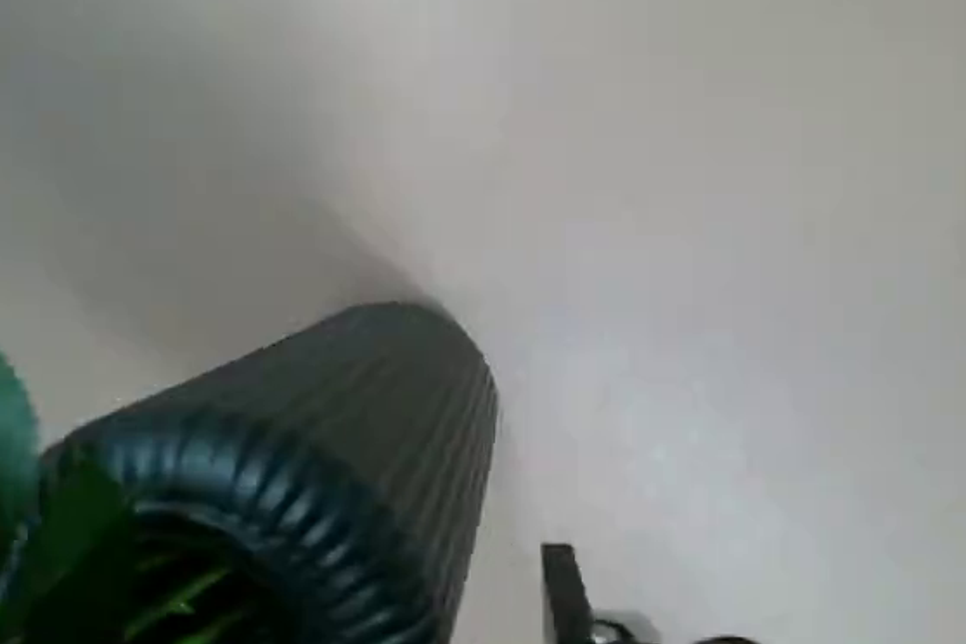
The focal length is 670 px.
The lateral move that lines the hand up with the black vase is 0.024 m left.
The gripper, to aim squarely at the black vase, must move in the image up.
